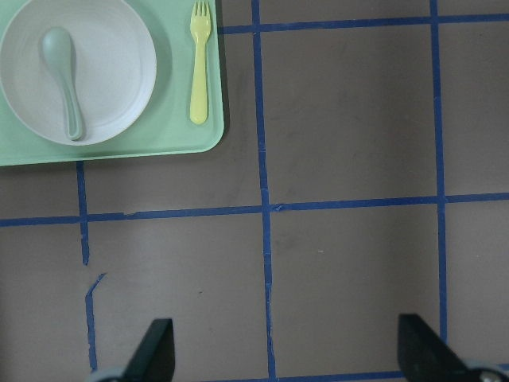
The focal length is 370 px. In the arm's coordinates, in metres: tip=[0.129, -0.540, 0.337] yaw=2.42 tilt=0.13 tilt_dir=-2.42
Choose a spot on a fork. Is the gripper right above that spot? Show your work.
Fork: at (200, 16)
Where the gripper would land: (264, 240)
Error right in the image: about -0.074 m
Error up in the image: about 0.290 m
Image right, in the arm's axes = (cos(yaw), sin(yaw)) = (cos(2.42), sin(2.42)) = (-0.751, 0.661)
Image up, in the arm's axes = (-sin(yaw), cos(yaw)) = (-0.661, -0.751)
Move = error right * image right + error up * image up = -0.074 * (-0.751, 0.661) + 0.290 * (-0.661, -0.751) = (-0.136, -0.267) m
Target = tip + move = (0.129, -0.540) + (-0.136, -0.267) = (-0.007, -0.807) m
Distance to move = sqrt((-0.136)^2 + (-0.267)^2) = 0.300 m
Lined up (within 0.02 m)? 0.300 >= 0.02, so no
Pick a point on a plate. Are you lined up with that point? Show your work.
Plate: at (115, 64)
Where the gripper would land: (264, 240)
Error right in the image: about -0.187 m
Error up in the image: about 0.235 m
Image right, in the arm's axes = (cos(yaw), sin(yaw)) = (cos(2.42), sin(2.42)) = (-0.751, 0.661)
Image up, in the arm's axes = (-sin(yaw), cos(yaw)) = (-0.661, -0.751)
Move = error right * image right + error up * image up = -0.187 * (-0.751, 0.661) + 0.235 * (-0.661, -0.751) = (-0.015, -0.300) m
Target = tip + move = (0.129, -0.540) + (-0.015, -0.300) = (0.114, -0.840) m
Distance to move = sqrt((-0.015)^2 + (-0.300)^2) = 0.300 m
Lined up (within 0.02 m)? 0.300 >= 0.02, so no
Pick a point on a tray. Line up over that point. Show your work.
Tray: at (163, 130)
Where the gripper would land: (264, 240)
Error right in the image: about -0.129 m
Error up in the image: about 0.148 m
Image right, in the arm's axes = (cos(yaw), sin(yaw)) = (cos(2.42), sin(2.42)) = (-0.751, 0.661)
Image up, in the arm's axes = (-sin(yaw), cos(yaw)) = (-0.661, -0.751)
Move = error right * image right + error up * image up = -0.129 * (-0.751, 0.661) + 0.148 * (-0.661, -0.751) = (-0.001, -0.196) m
Target = tip + move = (0.129, -0.540) + (-0.001, -0.196) = (0.128, -0.736) m
Distance to move = sqrt((-0.001)^2 + (-0.196)^2) = 0.196 m
Lined up to begin with (within 0.02 m)? 0.196 >= 0.02, so no
